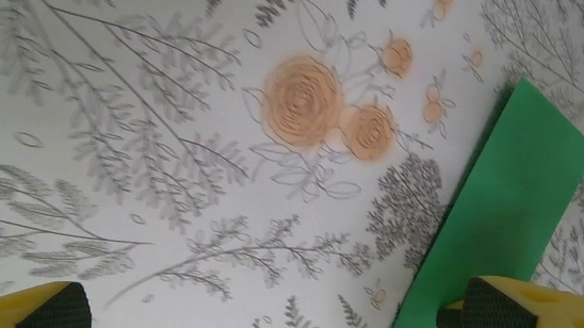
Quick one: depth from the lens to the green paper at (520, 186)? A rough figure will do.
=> 254 mm
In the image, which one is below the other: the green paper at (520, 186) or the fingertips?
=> the fingertips
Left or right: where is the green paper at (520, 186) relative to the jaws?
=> right
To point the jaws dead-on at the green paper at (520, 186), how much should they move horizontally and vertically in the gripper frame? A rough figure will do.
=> right: 154 mm / down: 62 mm
